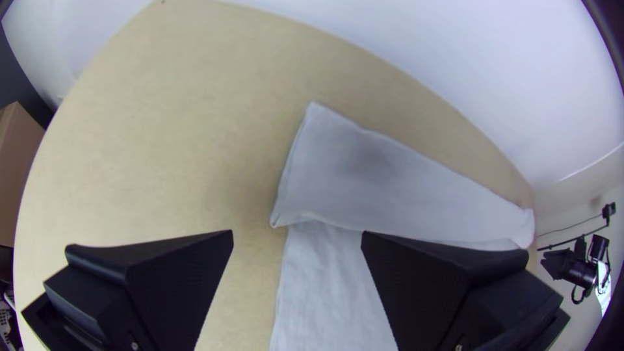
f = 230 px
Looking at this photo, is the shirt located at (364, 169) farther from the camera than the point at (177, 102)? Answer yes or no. yes
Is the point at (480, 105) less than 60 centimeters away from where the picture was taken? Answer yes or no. yes
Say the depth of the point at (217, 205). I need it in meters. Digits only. 0.167
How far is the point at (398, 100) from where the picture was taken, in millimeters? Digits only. 285
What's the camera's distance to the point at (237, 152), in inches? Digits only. 7.3
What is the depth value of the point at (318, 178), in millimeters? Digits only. 202
